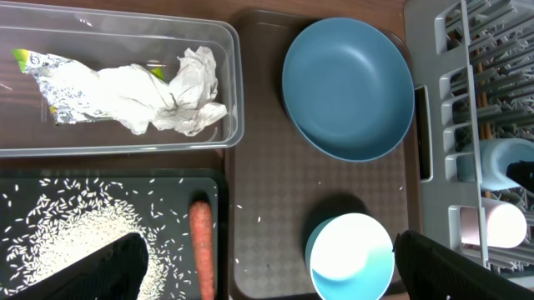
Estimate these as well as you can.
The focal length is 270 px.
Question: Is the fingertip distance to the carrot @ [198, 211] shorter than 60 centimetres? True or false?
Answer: true

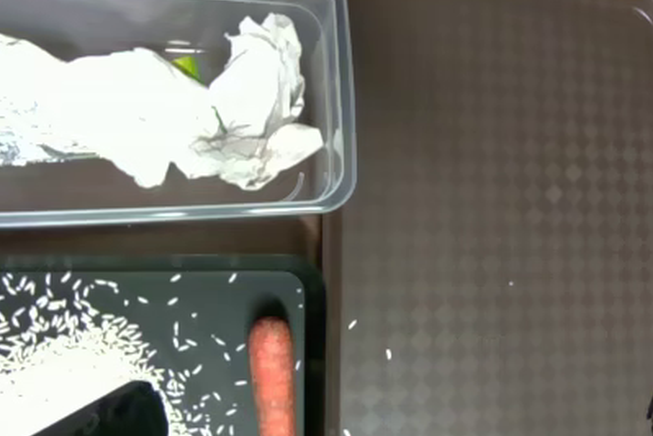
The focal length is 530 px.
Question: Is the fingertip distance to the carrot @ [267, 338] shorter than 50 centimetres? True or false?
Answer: true

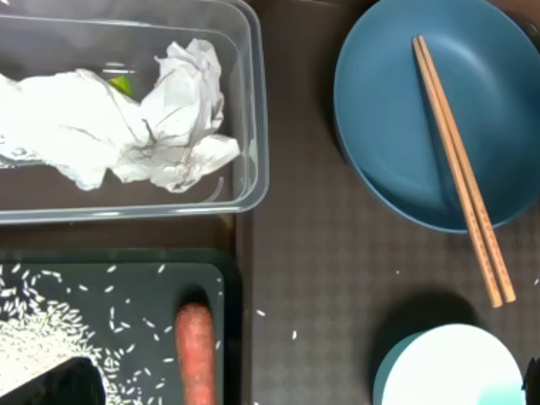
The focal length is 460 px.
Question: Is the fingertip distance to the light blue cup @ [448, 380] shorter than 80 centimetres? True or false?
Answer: true

